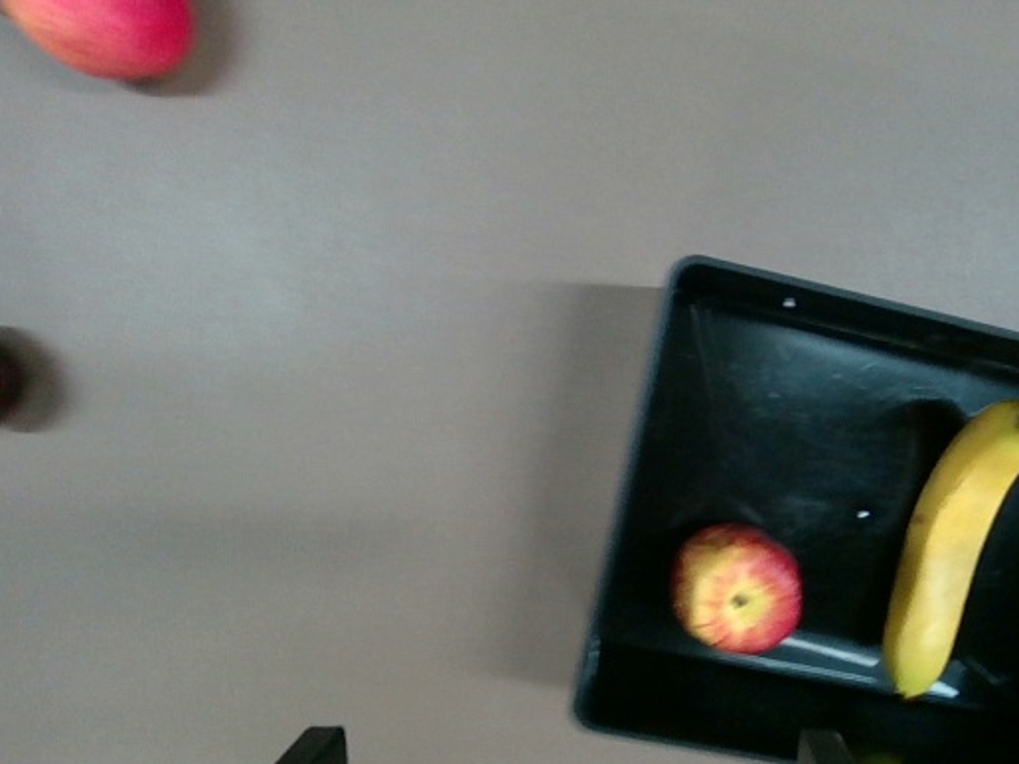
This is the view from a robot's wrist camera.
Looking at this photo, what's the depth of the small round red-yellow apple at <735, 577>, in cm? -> It's 41.6 cm away.
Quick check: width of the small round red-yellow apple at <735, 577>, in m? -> Something like 0.072 m.
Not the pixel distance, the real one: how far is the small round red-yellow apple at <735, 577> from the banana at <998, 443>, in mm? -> approx 159 mm
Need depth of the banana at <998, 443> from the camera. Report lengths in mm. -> The depth is 410 mm.
